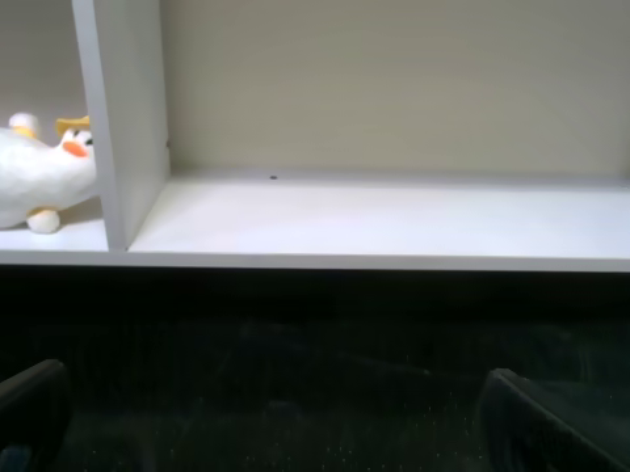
> What's the 3D distance the surface at column 22, row 449 to the surface at column 495, row 178 (cm)? No need to be exact.
around 50cm
> What's the 3D distance the surface at column 340, row 64 to the surface at column 445, row 274 (cm)? No need to be exact.
around 25cm
> What's the 3D distance the surface at column 446, row 148 to the surface at column 285, row 414 (cm)? No need to be exact.
around 34cm
> which is deeper the surface at column 340, row 64 or the surface at column 285, row 414
the surface at column 340, row 64
> How much distance separates the camera from the surface at column 22, row 449 (cm)? No need to be exact.
around 7cm
> Determine whether the surface at column 446, row 148 is located at a distance greater than 30cm from the camera.
yes
> Give me the range from the camera to the surface at column 504, row 160. In cm, please. No need to be exact.
around 51cm
